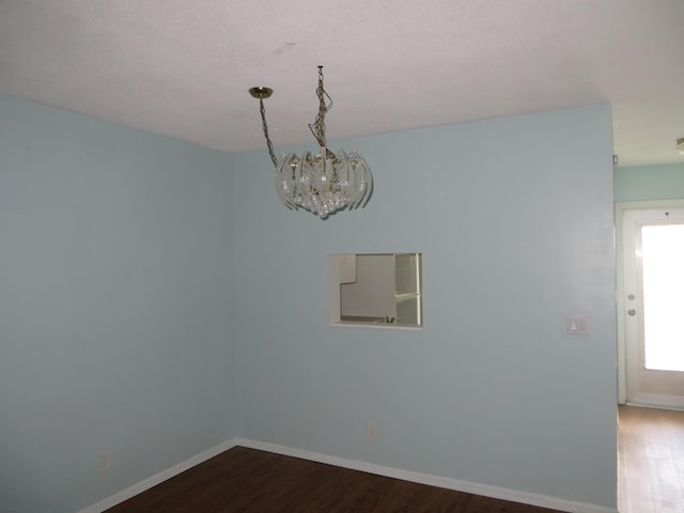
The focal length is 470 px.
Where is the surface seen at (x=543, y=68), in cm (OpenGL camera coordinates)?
(100, 93, -233)

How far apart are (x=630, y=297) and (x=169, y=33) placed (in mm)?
5179

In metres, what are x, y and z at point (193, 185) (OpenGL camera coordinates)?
(-1.20, 0.58, -3.82)

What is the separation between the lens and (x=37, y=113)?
2.76 meters

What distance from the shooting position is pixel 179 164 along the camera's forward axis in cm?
368

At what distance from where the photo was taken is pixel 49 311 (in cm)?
279

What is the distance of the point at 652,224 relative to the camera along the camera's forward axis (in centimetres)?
505

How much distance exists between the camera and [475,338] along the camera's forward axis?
10.7ft

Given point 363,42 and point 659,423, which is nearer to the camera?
point 363,42

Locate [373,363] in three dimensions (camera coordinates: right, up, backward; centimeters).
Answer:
(24, -82, -359)

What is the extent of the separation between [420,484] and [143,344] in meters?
2.22

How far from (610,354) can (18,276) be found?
139 inches

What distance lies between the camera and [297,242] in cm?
393

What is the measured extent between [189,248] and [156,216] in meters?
0.40

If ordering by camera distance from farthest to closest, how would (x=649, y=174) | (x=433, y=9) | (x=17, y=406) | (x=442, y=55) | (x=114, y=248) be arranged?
(x=649, y=174) > (x=114, y=248) > (x=17, y=406) > (x=442, y=55) > (x=433, y=9)

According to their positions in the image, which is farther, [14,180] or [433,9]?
[14,180]

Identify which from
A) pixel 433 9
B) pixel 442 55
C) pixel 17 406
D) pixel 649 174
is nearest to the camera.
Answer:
pixel 433 9

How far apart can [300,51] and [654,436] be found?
4.42 meters

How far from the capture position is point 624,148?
4.14 metres

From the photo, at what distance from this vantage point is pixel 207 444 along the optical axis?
3895mm

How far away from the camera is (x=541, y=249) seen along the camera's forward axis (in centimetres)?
309

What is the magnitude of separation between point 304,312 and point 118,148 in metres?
1.84

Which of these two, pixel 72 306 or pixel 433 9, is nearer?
pixel 433 9
